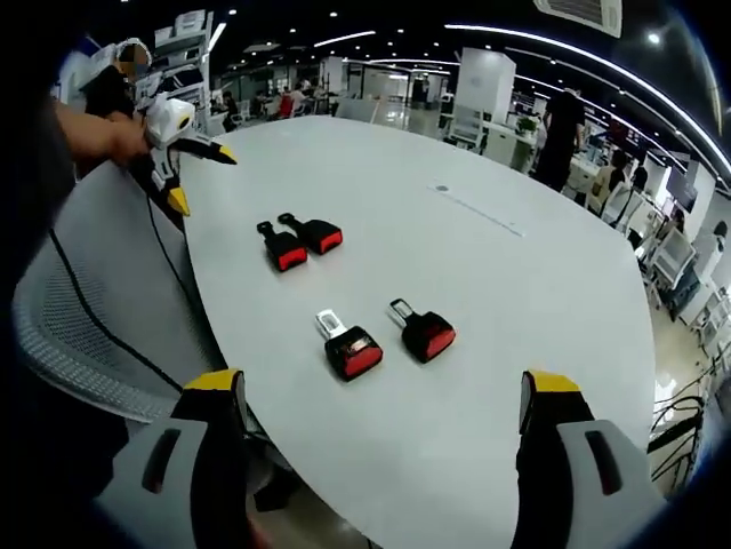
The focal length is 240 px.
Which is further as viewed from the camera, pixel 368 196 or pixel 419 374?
pixel 368 196

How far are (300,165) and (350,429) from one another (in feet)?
2.581

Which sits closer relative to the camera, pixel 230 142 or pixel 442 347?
pixel 442 347

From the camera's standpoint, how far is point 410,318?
0.314 metres

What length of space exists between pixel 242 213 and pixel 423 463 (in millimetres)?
576

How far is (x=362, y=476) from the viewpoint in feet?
0.570

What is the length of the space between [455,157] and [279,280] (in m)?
1.127

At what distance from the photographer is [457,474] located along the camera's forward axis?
6.98 inches

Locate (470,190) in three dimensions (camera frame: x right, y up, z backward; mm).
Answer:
(331, 292, -758)

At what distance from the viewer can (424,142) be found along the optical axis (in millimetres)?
1271

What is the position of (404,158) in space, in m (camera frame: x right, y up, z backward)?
(0.128, 0.486, -0.927)

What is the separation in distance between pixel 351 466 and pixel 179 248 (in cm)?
48.0

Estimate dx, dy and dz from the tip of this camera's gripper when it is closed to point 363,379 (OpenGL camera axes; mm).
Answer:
(-16, -56, -131)

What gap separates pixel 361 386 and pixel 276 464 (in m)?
0.134

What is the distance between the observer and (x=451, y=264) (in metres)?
0.432

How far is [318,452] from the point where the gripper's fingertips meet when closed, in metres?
0.142

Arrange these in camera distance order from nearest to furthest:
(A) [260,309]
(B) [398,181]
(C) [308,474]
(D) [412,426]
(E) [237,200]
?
(C) [308,474] → (D) [412,426] → (A) [260,309] → (E) [237,200] → (B) [398,181]

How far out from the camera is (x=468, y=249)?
476 mm

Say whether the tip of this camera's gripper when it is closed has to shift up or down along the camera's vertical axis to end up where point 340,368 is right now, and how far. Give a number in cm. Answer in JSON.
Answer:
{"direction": "down", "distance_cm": 3.9}

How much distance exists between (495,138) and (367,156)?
3.103 m

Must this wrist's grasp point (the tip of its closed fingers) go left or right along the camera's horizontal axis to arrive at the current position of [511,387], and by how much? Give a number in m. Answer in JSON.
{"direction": "right", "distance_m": 0.175}

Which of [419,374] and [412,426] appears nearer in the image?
[412,426]

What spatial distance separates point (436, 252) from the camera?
455mm

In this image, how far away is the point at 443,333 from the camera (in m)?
0.273

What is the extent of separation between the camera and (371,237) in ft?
1.525

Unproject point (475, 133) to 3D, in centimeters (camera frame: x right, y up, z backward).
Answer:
(167.2, 233.3, -326.0)

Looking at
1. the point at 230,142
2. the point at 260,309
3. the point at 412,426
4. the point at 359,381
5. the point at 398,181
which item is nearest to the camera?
the point at 412,426
